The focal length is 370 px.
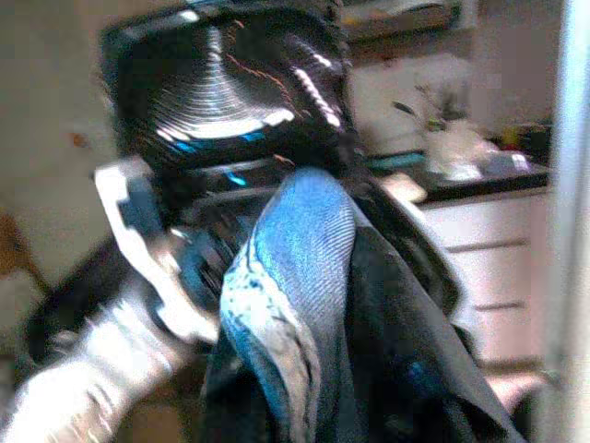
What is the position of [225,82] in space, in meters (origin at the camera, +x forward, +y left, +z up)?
(0.722, 0.135, 0.258)

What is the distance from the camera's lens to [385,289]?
6.4cm

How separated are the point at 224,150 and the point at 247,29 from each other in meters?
0.233

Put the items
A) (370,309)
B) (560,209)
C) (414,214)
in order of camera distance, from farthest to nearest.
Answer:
(414,214)
(560,209)
(370,309)

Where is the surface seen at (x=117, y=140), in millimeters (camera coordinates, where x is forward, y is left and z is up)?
(798, 380, 161)

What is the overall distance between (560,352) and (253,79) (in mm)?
631

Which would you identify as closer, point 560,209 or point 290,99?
point 560,209

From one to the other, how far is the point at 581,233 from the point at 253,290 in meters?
0.358

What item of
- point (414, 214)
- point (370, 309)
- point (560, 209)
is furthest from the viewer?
point (414, 214)

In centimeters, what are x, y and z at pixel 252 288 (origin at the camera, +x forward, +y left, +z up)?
(6.2, 0.7, -1.2)

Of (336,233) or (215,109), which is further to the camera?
(215,109)

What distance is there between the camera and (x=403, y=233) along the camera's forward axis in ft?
1.975

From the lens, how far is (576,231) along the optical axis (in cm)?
31.9

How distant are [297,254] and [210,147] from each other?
0.711 metres

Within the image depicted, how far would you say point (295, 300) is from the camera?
0.197ft

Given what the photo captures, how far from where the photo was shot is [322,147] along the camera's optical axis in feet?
2.373

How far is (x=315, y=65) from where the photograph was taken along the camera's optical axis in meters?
0.716

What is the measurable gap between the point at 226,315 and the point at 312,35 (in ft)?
2.458

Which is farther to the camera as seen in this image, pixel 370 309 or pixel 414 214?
pixel 414 214

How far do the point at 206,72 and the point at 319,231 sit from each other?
72.9cm

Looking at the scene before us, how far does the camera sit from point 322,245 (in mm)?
73

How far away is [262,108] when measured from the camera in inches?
28.35

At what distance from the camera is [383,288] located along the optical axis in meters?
0.065
